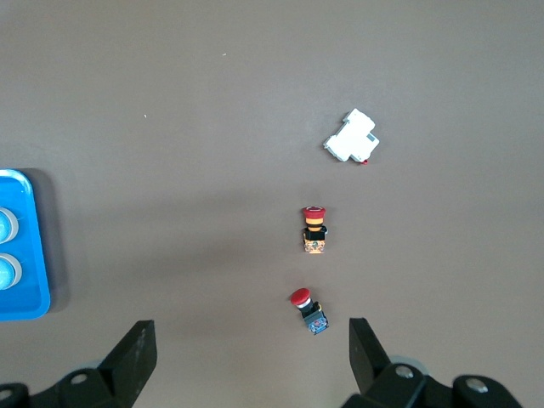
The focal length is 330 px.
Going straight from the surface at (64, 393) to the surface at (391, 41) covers 60.5 centimeters.
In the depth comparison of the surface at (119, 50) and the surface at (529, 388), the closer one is the surface at (119, 50).
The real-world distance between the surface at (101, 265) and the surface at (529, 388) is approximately 84.5 centimeters.
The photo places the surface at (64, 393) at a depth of 9.7 centimeters.
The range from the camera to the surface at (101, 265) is 59.1 centimeters.
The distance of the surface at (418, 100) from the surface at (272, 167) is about 27.1 centimeters.
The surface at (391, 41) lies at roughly 53.7 centimeters from the camera.
